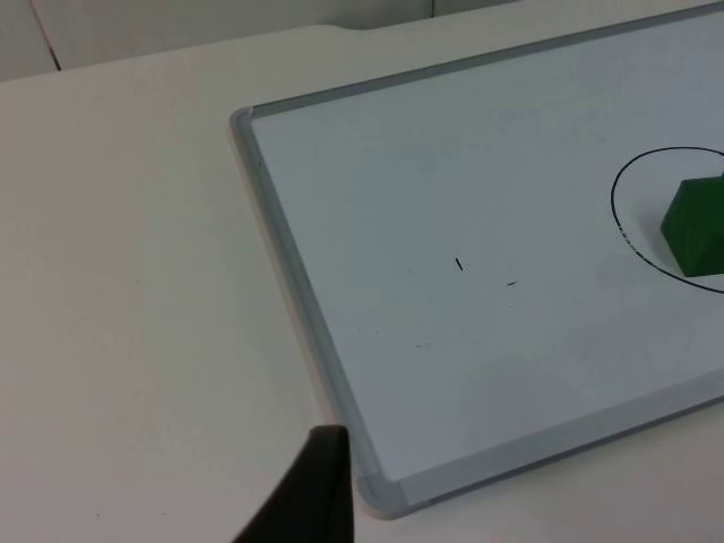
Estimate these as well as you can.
ok so the spot at pixel <326, 25> and the green cube at pixel <700, 226>, which one is further away from the camera in this shot
(A) the green cube at pixel <700, 226>
(B) the spot at pixel <326, 25>
Answer: B
Who's closer to the camera, the spot at pixel <36, 132> or the spot at pixel <22, 429>?
(A) the spot at pixel <36, 132>
(B) the spot at pixel <22, 429>
Answer: B
Say the depth of the spot at pixel <508, 350>.
(A) 915 mm
(B) 1862 mm
(C) 450 mm
(D) 3789 mm
Answer: C
From the camera, how far is the spot at pixel <517, 404>?
(A) 919 mm
(B) 424 mm
Answer: B
Please tell me the depth of the spot at pixel <663, 489> as seen from the camera.
(A) 714 mm
(B) 392 mm
Answer: B
